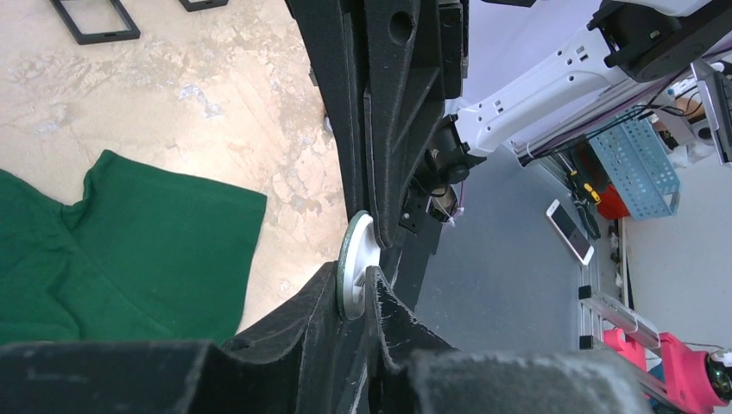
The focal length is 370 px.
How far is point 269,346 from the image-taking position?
0.070 m

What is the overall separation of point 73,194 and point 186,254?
0.124 m

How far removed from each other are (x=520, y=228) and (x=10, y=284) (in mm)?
770

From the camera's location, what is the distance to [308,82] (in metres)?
0.610

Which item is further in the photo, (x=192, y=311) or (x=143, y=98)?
(x=143, y=98)

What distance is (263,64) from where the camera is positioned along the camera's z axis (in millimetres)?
573

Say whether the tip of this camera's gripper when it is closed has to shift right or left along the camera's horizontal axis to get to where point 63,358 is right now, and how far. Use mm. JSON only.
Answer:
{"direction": "left", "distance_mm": 19}

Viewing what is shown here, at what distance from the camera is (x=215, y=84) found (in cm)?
51.4

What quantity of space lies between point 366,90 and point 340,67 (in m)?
0.013

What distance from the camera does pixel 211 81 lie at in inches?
20.15

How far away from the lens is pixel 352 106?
13.6 cm

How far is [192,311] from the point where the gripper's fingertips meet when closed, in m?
0.317

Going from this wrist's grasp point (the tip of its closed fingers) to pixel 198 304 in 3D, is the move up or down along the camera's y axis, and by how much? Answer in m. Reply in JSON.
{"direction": "down", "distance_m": 0.079}

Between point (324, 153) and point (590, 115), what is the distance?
1.844 ft

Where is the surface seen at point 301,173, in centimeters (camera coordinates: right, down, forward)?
(-10.0, -5.0, 53.9)

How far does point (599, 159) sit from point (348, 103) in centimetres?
105.4

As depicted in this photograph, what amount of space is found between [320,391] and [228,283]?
364 millimetres

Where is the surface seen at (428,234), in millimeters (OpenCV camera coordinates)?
(96, 43, 621)

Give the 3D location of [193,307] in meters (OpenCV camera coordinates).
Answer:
(-0.189, 0.106, 0.396)

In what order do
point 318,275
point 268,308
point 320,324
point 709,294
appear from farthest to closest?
point 709,294 → point 268,308 → point 318,275 → point 320,324

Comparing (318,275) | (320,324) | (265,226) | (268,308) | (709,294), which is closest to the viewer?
(320,324)

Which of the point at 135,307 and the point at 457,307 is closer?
the point at 135,307

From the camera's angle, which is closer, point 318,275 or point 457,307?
point 318,275

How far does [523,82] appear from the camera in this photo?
1.495 feet

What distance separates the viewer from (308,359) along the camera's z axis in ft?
0.248

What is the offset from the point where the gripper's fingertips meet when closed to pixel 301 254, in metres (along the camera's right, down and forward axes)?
(-0.084, 0.037, 0.344)

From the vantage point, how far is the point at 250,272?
0.447 metres
